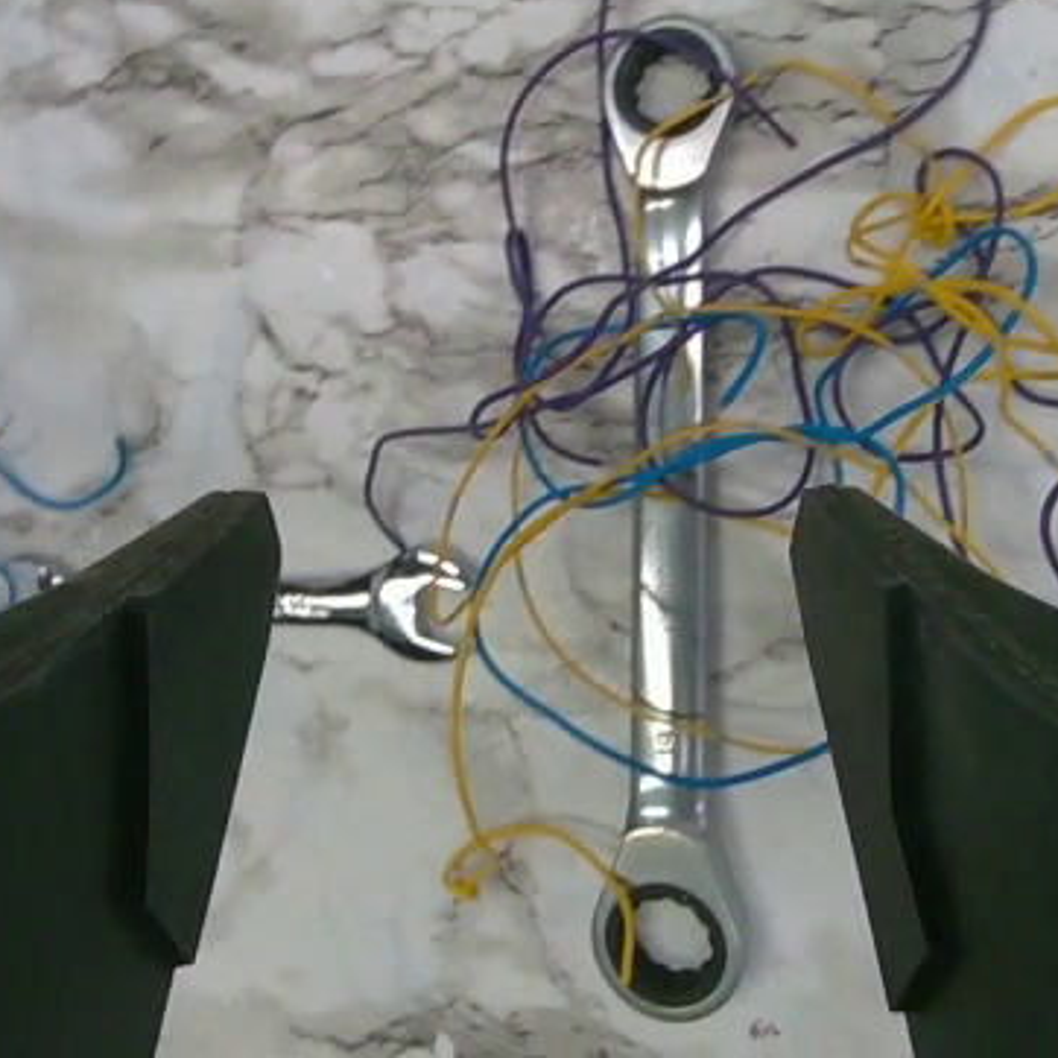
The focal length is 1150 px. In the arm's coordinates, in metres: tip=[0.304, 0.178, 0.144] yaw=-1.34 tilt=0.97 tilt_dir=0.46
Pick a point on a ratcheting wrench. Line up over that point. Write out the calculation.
Ratcheting wrench: at (664, 504)
Spot straight below the gripper: (718, 478)
Gap right in the picture ≈ -0.013 m
Gap up in the picture ≈ -0.005 m
Picture right, in the arm's axes = (cos(yaw), sin(yaw)) = (cos(-1.34), sin(-1.34)) = (0.229, -0.973)
Picture up, in the arm's axes = (-sin(yaw), cos(yaw)) = (0.973, 0.229)
Move = gap right * picture right + gap up * picture up = -0.013 * (0.229, -0.973) + (-0.005) * (0.973, 0.229) = (-0.008, 0.012) m
Goal = tip + move = (0.304, 0.178) + (-0.008, 0.012) = (0.296, 0.190) m
Distance to move = sqrt((-0.008)^2 + 0.012^2) = 0.014 m
Lined up to begin with (within 0.02 m)? 0.014 < 0.02, so yes
